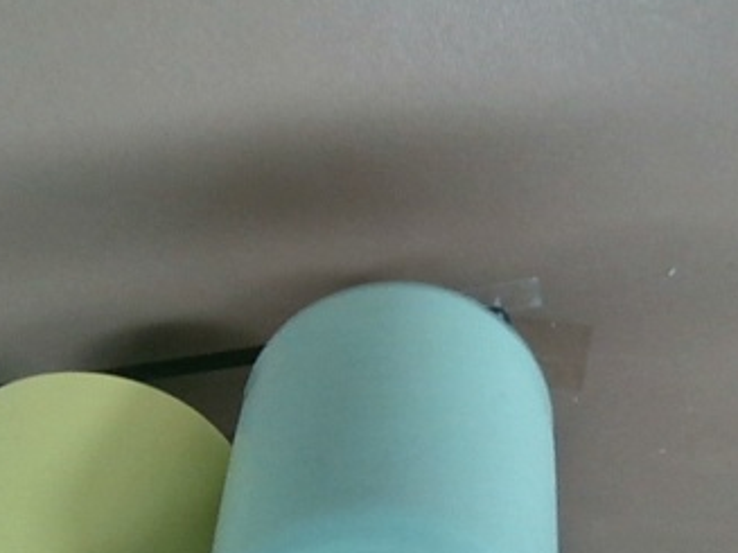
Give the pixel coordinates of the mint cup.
x=389, y=508
